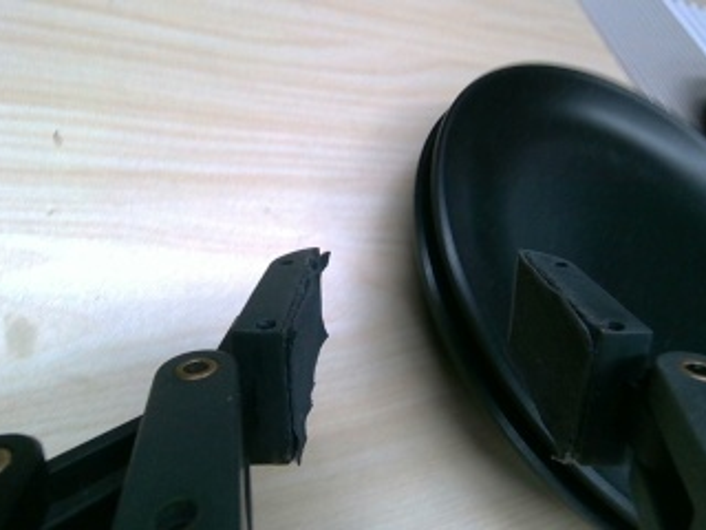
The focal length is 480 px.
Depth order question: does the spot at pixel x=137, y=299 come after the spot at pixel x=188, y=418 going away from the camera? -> Yes.
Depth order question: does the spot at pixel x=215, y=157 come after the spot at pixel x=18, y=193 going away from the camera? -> Yes.
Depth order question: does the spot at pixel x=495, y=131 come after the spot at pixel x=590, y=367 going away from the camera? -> Yes.
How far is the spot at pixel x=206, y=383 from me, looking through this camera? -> 68 mm.
